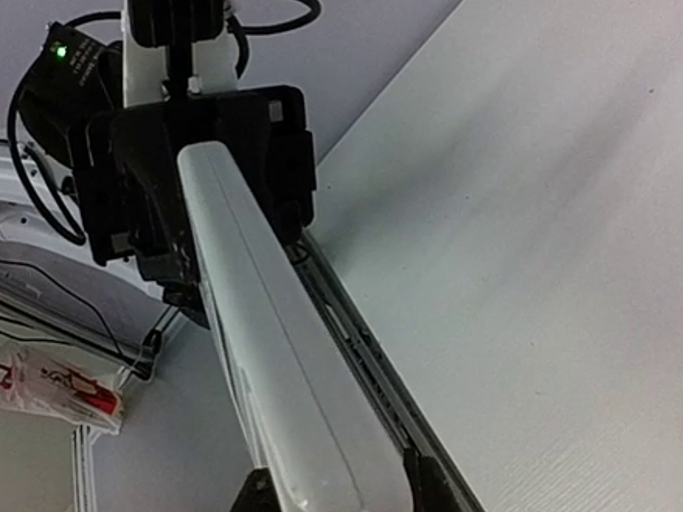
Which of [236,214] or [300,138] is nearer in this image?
[236,214]

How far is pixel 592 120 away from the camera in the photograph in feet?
1.390

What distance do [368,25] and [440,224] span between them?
12.08 inches

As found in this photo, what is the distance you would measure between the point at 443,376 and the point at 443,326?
0.045 m

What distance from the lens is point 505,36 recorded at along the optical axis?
1.813ft

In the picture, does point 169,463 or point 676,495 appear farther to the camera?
point 169,463

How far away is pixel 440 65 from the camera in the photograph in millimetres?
615

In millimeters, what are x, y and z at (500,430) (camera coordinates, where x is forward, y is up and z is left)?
(370, -130, -117)

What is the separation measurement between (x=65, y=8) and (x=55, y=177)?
0.296m

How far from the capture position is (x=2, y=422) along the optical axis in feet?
3.924

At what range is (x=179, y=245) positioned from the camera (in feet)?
0.469

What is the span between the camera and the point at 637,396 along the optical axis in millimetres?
307

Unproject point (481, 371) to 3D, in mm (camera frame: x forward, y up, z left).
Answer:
(404, -91, -110)

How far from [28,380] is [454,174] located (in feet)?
2.046

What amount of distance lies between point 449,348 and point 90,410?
0.567 m

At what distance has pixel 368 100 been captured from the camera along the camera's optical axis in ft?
2.316

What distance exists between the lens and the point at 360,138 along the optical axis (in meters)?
0.665

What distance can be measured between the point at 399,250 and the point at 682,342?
0.290 meters

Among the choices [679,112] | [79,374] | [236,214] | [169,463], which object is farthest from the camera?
[79,374]

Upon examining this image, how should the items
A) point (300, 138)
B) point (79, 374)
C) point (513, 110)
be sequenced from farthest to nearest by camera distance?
1. point (79, 374)
2. point (513, 110)
3. point (300, 138)

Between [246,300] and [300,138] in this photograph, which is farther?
[300,138]

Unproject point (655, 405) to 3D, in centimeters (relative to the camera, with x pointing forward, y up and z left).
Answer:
(29.5, -9.9, -20.1)

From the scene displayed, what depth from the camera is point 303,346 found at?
0.265ft
